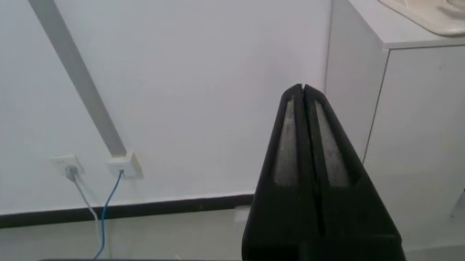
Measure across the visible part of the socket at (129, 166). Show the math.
True span: about 8.3 cm
Opposite edges: (114, 173), (138, 163)
Span in the image = sqrt((138 - 114)^2 + (173 - 163)^2) = 26 px
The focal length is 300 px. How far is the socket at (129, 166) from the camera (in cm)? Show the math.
Depth = focal length * true span / span in the image = 300 * 8.3 / 26 = 95.8 cm
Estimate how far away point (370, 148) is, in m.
0.577
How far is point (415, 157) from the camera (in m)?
0.616
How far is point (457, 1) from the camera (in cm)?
51.8
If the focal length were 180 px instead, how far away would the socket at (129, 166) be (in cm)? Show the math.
Depth = focal length * true span / span in the image = 180 * 8.3 / 26 = 57.5 cm
